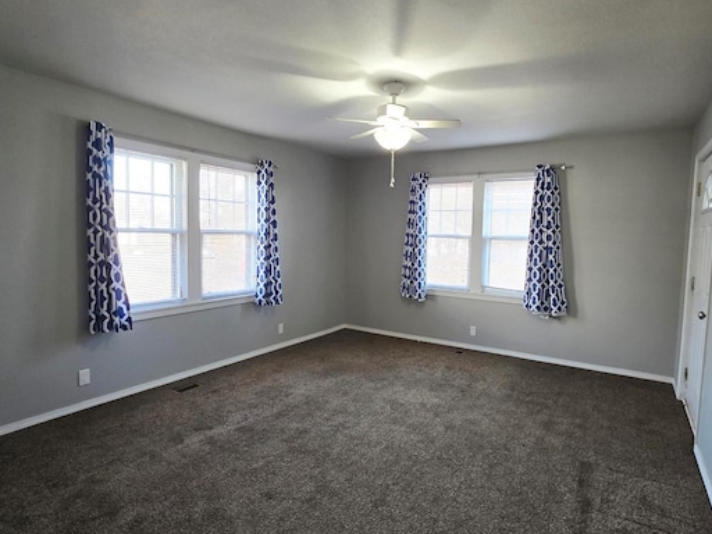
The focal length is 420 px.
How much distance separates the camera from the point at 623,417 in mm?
3221

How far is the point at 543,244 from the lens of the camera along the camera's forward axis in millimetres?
4439

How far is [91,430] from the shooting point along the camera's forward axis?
10.4 feet

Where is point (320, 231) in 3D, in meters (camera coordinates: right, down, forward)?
(-0.47, -0.49, 5.81)

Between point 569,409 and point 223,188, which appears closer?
point 569,409

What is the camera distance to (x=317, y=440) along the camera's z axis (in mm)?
2997

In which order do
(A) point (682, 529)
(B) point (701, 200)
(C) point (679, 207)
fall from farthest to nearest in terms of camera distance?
1. (C) point (679, 207)
2. (B) point (701, 200)
3. (A) point (682, 529)

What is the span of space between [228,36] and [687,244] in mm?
4135

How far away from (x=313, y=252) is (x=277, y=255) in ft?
2.95

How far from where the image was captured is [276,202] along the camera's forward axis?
5.07 m

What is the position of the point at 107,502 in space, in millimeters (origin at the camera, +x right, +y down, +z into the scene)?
(-1315, 1258, 2351)

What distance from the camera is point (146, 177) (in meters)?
3.91

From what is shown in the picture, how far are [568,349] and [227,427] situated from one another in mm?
3598

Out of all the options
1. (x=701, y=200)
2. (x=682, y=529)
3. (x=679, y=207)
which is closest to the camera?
(x=682, y=529)

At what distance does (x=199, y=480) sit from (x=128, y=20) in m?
2.57

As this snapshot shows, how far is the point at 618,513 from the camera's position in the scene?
6.96 ft

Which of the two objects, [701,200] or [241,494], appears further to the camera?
[701,200]

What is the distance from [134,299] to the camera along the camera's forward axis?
386 centimetres

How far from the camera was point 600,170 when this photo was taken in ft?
13.8

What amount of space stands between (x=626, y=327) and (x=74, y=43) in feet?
16.9

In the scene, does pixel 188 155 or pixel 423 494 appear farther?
pixel 188 155

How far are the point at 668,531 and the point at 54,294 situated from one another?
4.23 metres

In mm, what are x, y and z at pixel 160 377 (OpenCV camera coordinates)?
(-1816, 1035, 4073)
